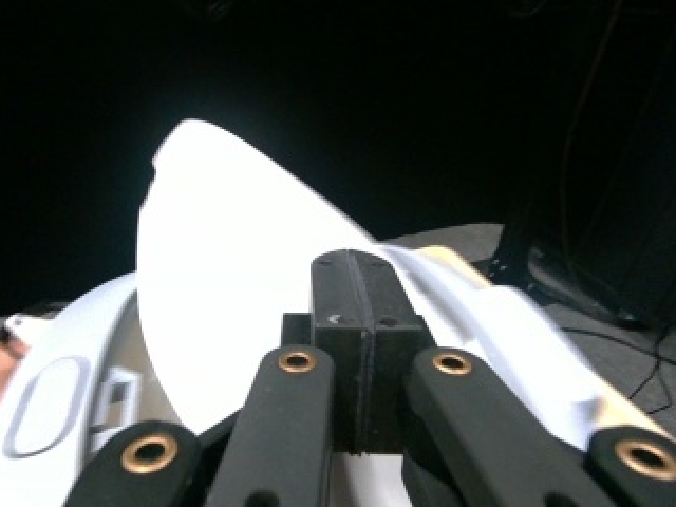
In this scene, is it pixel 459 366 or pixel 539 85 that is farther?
pixel 539 85

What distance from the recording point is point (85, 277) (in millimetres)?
1148

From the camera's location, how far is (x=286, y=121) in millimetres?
1139

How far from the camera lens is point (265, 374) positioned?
0.069m

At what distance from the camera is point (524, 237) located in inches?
61.72

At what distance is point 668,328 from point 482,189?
72.7cm

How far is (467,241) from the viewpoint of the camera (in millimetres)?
1676

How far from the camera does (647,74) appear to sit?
125.9 cm

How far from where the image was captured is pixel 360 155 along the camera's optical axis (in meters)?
1.284

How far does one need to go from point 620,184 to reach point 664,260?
253 mm

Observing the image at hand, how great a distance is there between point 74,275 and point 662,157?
1.598m

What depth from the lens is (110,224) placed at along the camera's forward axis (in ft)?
3.594

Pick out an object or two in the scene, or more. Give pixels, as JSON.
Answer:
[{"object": "lid", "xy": [224, 296]}]

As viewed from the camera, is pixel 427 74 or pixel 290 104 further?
pixel 427 74

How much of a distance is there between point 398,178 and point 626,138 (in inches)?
25.29

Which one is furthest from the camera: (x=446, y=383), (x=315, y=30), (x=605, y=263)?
(x=605, y=263)

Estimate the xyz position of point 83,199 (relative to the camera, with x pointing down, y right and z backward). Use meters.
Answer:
(-0.128, -0.601, -1.034)

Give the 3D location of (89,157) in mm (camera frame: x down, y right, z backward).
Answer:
(-217, -560, -989)
